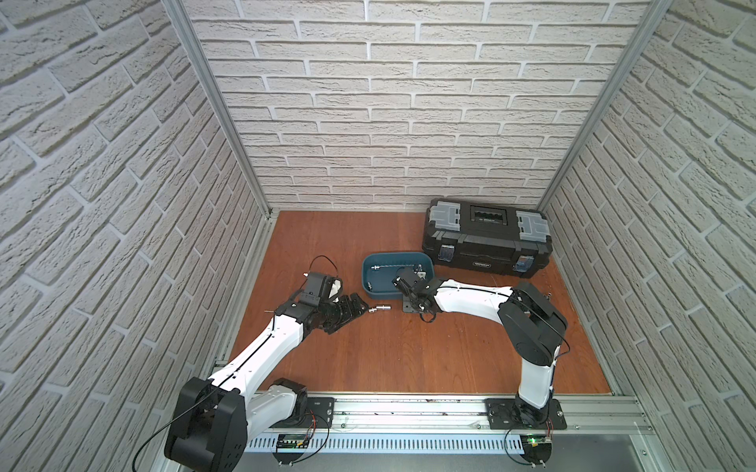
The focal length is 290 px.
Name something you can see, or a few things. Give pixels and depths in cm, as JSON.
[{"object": "aluminium base rail", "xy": [360, 423], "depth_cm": 74.9}, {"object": "black grey toolbox", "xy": [518, 235], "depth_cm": 91.8}]
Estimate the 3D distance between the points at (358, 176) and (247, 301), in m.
0.610
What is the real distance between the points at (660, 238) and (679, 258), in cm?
6.4
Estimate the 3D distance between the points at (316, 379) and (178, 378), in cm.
35.9
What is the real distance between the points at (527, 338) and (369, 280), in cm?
60.4
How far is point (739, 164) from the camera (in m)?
0.542
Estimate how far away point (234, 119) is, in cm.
94.9
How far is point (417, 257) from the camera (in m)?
1.005
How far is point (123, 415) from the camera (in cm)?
60.1
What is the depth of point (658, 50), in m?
0.720
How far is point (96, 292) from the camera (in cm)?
53.2
